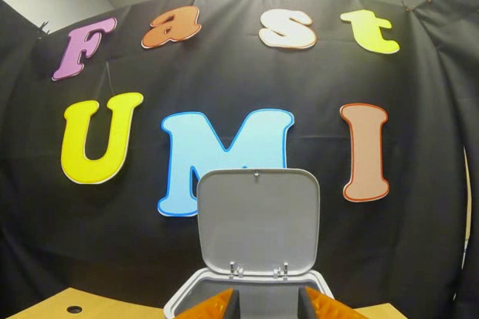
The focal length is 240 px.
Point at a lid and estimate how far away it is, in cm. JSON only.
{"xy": [256, 202], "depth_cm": 37.5}
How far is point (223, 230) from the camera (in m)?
0.38
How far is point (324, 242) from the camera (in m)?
0.64
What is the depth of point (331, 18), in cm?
66.2
